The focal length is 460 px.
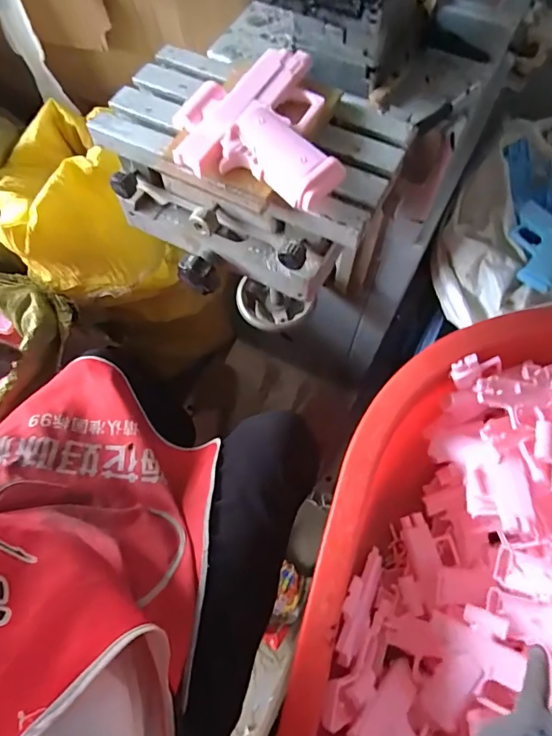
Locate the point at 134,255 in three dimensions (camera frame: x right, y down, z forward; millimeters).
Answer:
(-220, -175, 704)

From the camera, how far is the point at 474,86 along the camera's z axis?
1.525ft

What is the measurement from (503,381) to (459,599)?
26.9 cm

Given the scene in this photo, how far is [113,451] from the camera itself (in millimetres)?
586

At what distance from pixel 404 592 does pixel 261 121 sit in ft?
1.806

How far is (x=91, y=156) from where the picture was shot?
625 mm

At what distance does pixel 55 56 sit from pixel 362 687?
1070 mm

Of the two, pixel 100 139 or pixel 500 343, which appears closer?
pixel 100 139

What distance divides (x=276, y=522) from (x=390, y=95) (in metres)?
0.489

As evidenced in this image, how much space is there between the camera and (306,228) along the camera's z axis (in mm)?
339

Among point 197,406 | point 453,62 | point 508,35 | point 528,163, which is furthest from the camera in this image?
point 197,406

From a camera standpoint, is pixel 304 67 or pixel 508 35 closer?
pixel 304 67

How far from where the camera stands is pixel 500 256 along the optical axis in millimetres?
649

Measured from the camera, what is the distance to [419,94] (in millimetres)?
473

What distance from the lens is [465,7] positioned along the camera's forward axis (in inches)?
21.43

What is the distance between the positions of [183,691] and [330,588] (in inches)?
6.49

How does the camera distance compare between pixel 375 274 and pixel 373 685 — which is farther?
pixel 375 274

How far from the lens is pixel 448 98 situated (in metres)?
0.460

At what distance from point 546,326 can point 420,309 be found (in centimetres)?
64.2

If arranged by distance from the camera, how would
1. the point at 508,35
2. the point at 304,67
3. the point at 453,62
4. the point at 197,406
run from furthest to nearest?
the point at 197,406, the point at 508,35, the point at 453,62, the point at 304,67

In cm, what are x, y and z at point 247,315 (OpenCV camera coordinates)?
(-4.2, -7.5, 65.1)

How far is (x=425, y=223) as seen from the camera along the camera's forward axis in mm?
594

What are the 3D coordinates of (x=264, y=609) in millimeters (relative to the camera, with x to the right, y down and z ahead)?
(-14, 275, 527)
